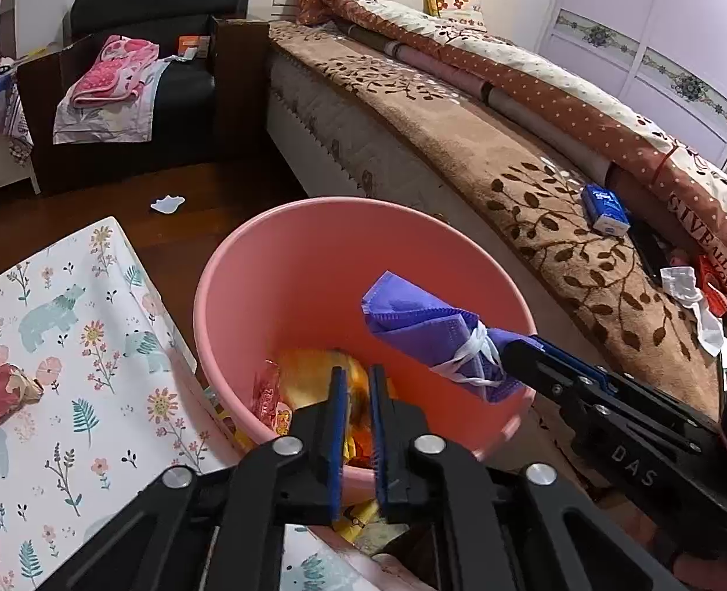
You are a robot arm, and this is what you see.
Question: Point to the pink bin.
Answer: column 224, row 294

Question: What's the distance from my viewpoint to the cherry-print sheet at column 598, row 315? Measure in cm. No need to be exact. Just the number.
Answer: No cherry-print sheet in this image.

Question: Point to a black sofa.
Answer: column 160, row 39

